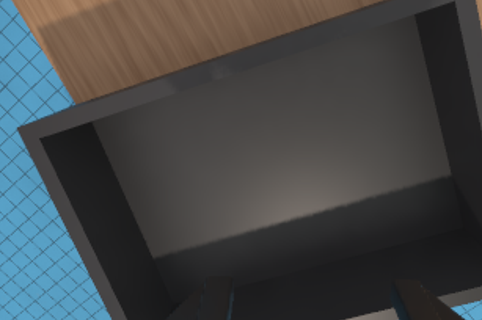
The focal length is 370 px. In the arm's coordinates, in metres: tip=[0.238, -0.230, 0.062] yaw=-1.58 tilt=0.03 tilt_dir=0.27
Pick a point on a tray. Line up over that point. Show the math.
Tray: at (297, 176)
Where the gripper would land: (294, 172)
Error right in the picture ~ 0.001 m
Error up in the picture ~ -0.003 m
Picture right, in the arm's axes = (cos(yaw), sin(yaw)) = (cos(-1.58), sin(-1.58)) = (-0.009, -1.000)
Picture up, in the arm's axes = (-sin(yaw), cos(yaw)) = (1.000, -0.009)
Move = error right * picture right + error up * picture up = 0.001 * (-0.009, -1.000) + (-0.003) * (1.000, -0.009) = (-0.003, -0.001) m
New position = tip + move = (0.238, -0.230) + (-0.003, -0.001) = (0.235, -0.231) m
Length of the move = sqrt((-0.003)**2 + (-0.001)**2) = 0.003 m
Already lined up (within 0.02 m)? 0.003 < 0.02, so yes
